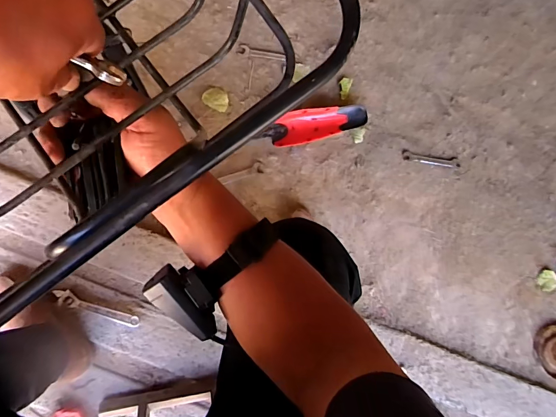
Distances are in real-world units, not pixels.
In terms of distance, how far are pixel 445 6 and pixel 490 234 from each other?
0.610 meters

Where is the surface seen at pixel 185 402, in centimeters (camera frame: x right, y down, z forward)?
(-19.8, 41.1, 79.8)

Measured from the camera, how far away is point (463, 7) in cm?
102.8

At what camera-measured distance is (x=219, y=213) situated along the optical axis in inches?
12.59

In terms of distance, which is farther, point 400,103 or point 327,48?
point 400,103

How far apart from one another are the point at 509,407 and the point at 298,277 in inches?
32.59

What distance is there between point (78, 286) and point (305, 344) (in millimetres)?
650

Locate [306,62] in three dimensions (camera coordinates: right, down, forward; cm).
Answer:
(6.5, -35.0, 89.4)

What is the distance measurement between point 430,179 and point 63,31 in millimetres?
906

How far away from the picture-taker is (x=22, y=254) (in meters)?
0.786

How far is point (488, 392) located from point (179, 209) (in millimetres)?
881

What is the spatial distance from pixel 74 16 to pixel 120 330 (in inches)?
28.94

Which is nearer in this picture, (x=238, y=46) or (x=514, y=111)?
(x=238, y=46)

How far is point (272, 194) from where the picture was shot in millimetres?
886

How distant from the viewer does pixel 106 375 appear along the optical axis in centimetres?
76.6

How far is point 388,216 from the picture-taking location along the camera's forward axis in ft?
3.041

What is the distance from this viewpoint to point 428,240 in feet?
3.042

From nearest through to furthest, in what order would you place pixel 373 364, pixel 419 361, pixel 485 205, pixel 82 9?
pixel 82 9, pixel 373 364, pixel 419 361, pixel 485 205

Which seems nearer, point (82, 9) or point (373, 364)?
point (82, 9)

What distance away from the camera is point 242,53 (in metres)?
0.908

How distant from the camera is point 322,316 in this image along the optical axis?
307 mm

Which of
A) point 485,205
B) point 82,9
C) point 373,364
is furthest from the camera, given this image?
point 485,205

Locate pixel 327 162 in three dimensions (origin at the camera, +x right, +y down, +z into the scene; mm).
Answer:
(116, -111, 909)
